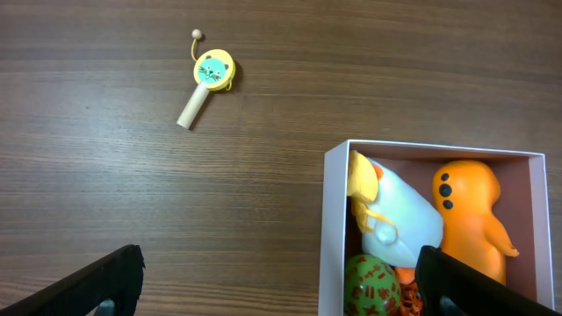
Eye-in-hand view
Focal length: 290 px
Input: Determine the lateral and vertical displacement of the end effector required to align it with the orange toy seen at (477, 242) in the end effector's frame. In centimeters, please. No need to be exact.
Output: 19 centimeters right / 13 centimeters down.
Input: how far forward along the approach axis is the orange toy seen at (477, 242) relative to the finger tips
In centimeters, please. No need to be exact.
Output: About 14 centimeters.
